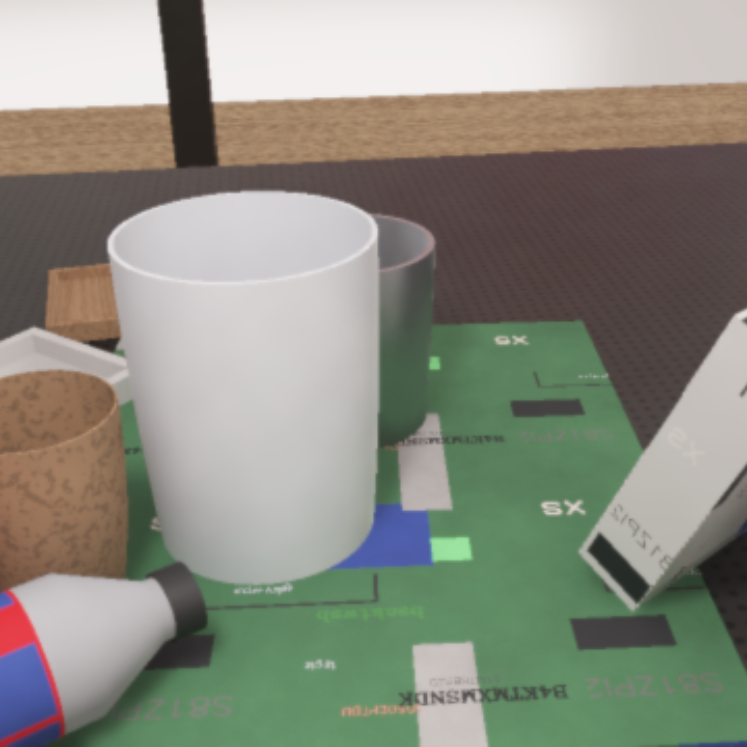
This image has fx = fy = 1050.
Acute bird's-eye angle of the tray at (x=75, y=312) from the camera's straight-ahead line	13 deg
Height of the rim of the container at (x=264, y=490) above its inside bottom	0.150 m
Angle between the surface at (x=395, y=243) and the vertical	1 deg
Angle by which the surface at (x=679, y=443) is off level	90 deg
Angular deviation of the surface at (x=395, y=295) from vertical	1 deg
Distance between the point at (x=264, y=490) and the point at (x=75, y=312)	0.350 m
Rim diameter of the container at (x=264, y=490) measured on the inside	0.113 m
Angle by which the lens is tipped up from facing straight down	62 deg
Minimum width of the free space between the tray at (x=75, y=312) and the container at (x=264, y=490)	0.191 m
